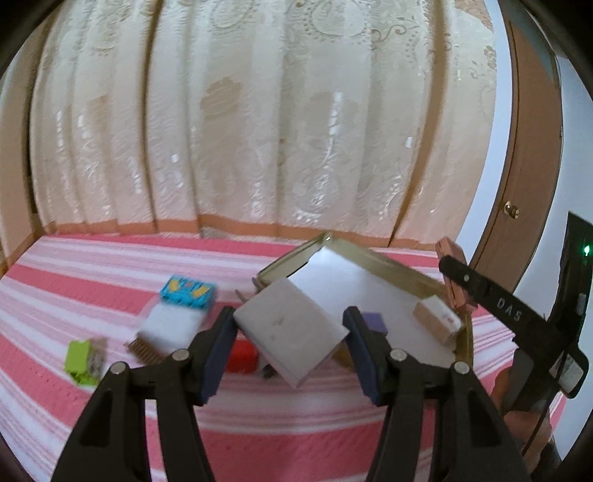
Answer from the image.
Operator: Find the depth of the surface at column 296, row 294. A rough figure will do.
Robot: About 11 cm
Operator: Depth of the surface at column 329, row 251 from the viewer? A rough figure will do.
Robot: About 42 cm
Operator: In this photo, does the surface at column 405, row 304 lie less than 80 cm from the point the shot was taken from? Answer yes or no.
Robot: Yes
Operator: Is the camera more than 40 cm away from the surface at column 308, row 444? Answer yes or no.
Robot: No
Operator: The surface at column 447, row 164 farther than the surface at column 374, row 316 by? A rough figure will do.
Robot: About 12 cm
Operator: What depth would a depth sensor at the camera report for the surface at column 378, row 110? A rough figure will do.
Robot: About 35 cm
